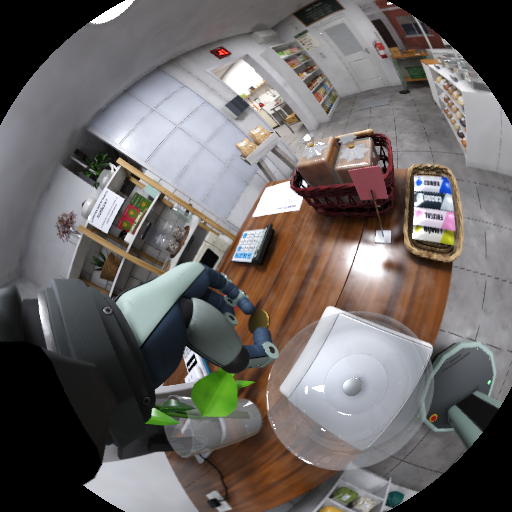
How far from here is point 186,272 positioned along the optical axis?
94 mm

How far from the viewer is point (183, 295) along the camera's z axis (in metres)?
0.077

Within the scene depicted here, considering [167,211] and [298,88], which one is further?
[298,88]

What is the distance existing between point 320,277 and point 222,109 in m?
2.433

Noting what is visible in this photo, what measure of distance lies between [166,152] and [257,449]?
86.91 inches

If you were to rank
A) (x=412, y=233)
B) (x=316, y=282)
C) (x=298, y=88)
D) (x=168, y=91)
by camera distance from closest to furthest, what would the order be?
(x=412, y=233), (x=316, y=282), (x=168, y=91), (x=298, y=88)

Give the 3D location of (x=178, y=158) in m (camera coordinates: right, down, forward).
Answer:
(-0.850, -1.070, 1.560)

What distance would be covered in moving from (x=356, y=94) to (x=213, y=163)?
4.206m

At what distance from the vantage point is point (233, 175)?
2.001 m

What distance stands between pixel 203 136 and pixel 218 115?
40.6cm

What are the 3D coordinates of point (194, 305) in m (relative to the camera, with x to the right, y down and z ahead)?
(-0.029, 0.023, 0.075)

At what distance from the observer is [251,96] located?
3995mm

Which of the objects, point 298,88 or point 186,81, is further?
point 298,88

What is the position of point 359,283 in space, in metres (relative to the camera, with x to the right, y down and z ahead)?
(0.185, 0.049, 0.269)

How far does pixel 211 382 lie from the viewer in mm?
235

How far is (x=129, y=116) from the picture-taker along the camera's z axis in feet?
3.507

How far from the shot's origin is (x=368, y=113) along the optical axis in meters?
1.868

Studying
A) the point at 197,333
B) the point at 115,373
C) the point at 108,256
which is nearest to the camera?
the point at 115,373

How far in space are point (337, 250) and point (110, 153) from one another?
348.2 cm

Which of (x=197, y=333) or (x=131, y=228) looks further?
(x=131, y=228)

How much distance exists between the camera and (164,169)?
150.4 centimetres

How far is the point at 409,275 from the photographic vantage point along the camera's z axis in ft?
0.676

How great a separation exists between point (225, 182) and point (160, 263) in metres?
1.210
